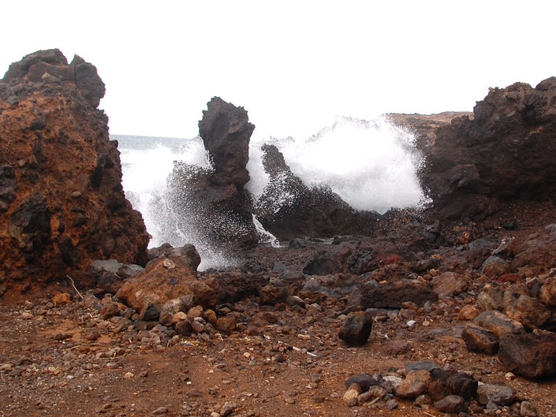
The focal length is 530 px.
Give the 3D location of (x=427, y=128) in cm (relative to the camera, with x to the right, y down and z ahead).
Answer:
(529, -285, 1851)

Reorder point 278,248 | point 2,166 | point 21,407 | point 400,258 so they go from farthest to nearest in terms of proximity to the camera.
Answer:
point 278,248 > point 400,258 > point 2,166 > point 21,407

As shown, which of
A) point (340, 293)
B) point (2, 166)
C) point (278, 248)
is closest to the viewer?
point (2, 166)

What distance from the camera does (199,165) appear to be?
12.7 meters

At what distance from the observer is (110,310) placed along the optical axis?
4.58 metres

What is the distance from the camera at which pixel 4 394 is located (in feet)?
10.7

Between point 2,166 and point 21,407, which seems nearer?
point 21,407

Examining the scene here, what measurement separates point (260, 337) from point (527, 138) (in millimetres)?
8896

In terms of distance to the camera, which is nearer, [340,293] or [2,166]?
[2,166]

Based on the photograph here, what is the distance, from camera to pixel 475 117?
12044mm

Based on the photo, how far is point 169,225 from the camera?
11.8m

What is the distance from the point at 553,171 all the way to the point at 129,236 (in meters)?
8.88

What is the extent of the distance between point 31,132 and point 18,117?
0.21 metres

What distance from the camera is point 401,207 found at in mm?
12524

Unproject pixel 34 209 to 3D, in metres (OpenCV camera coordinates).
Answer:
(-2.33, 0.00, 5.30)

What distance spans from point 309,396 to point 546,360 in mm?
1634

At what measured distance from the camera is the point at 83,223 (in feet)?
18.7

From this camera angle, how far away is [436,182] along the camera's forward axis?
12027mm

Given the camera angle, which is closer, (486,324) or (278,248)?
(486,324)

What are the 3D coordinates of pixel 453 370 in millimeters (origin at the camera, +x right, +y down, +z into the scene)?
(1163, 1072, 3499)

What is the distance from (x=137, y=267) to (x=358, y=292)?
2.47 meters

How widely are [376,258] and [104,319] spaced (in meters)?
4.74

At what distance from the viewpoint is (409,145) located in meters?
14.1
